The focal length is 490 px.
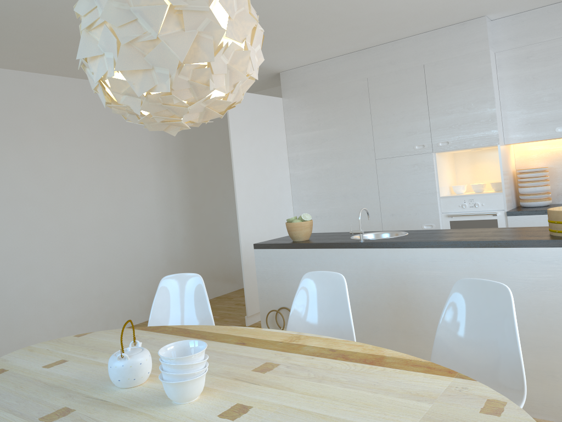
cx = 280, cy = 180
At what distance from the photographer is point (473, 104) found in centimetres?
442

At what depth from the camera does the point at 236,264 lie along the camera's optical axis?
6.80 metres

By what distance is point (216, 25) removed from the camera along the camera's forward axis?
4.76ft

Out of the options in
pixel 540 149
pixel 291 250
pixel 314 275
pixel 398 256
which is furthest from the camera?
pixel 540 149

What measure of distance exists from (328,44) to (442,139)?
4.69 feet

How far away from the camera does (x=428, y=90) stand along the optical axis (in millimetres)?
4664

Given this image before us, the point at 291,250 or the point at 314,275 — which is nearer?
the point at 314,275

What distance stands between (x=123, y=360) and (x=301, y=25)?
3.21 meters

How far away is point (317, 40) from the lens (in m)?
4.58

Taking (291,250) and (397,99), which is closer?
(291,250)

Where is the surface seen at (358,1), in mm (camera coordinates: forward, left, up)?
(3696, -587, 1356)

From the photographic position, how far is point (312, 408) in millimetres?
1366

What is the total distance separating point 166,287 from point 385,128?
115 inches

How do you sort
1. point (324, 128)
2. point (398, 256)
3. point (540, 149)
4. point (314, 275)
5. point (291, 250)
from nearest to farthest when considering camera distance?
point (314, 275) < point (398, 256) < point (291, 250) < point (540, 149) < point (324, 128)

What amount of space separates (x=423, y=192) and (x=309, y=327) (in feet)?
8.63

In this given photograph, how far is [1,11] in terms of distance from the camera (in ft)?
10.6

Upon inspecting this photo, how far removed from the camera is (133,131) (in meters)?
5.61

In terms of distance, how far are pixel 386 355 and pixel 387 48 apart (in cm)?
379

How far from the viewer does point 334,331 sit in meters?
2.42

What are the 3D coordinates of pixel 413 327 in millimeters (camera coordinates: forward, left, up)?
(2971, -811, -901)

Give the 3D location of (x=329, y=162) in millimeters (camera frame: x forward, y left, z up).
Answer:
(5357, -530, 192)

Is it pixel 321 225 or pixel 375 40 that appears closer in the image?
pixel 375 40

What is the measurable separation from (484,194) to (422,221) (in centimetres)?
64
